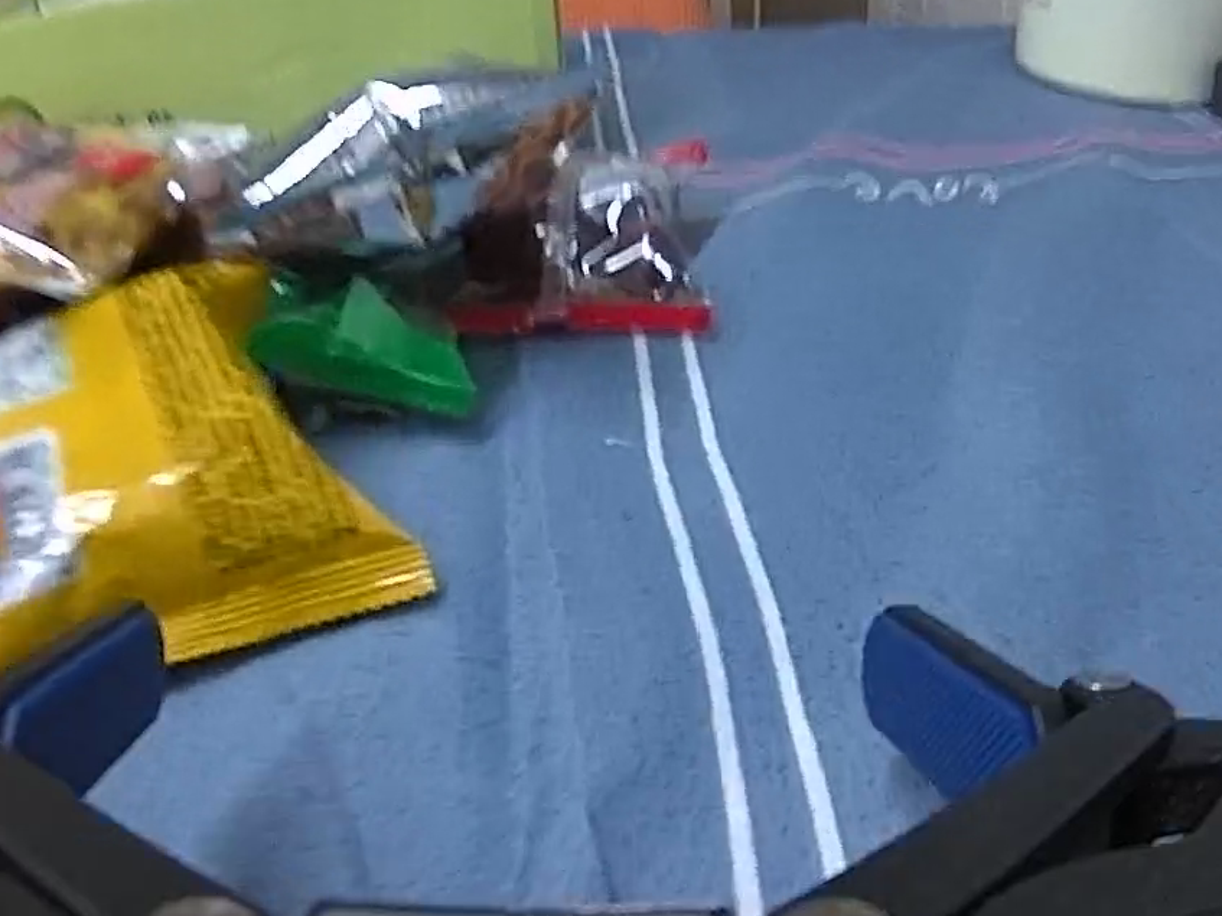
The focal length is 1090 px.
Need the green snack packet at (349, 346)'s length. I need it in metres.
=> 0.049 m
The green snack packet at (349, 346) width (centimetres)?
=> 2.7 cm
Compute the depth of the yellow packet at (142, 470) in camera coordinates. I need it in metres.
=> 0.198 m
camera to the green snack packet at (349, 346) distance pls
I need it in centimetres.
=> 25.4 cm
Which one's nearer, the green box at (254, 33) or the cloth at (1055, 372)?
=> the cloth
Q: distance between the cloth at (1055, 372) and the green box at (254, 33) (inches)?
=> 12.1 in
